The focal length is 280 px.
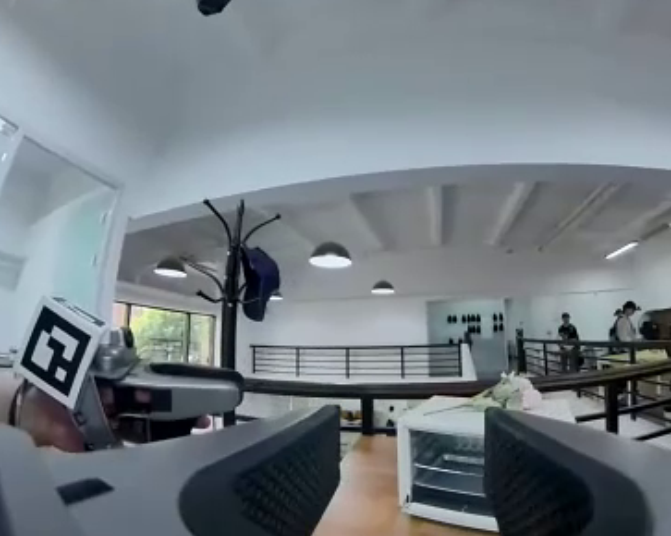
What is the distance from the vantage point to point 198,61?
234.0 cm

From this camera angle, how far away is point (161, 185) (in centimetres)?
223.2

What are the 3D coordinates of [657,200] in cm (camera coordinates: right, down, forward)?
(518.9, -124.0, 265.4)

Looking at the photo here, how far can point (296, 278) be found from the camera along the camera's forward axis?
7410 mm

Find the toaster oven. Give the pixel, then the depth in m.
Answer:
[446, 494], 0.547 m

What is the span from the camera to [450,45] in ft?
5.257

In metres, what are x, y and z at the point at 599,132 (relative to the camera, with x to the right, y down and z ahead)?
(1.525, -0.867, 1.110)

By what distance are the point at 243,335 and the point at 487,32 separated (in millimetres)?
8123

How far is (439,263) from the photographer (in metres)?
6.268

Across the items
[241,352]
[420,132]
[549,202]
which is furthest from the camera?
[241,352]

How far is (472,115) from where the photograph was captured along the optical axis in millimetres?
1424

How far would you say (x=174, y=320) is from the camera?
6553 mm

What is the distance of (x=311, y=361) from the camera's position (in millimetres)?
7182

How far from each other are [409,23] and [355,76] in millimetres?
691

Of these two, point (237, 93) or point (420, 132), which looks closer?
point (420, 132)

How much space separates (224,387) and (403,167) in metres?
1.483

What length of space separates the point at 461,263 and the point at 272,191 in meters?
5.440

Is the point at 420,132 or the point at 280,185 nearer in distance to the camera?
the point at 420,132
